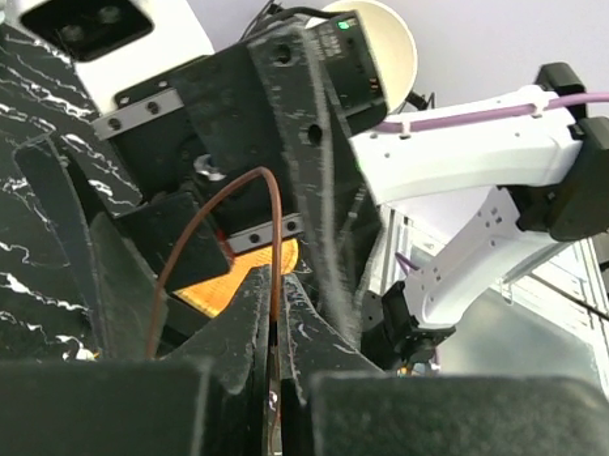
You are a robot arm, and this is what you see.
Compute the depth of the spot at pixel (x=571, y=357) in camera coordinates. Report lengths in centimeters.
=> 94.0 cm
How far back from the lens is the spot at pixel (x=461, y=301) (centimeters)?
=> 56.5 cm
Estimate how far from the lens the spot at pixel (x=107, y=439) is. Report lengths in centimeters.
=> 3.1 cm
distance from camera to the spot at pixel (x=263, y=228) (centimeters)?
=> 25.2 cm
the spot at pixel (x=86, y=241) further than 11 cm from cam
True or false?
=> true
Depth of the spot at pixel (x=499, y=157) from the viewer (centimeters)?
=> 37.6 cm
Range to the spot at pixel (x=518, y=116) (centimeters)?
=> 38.1 cm
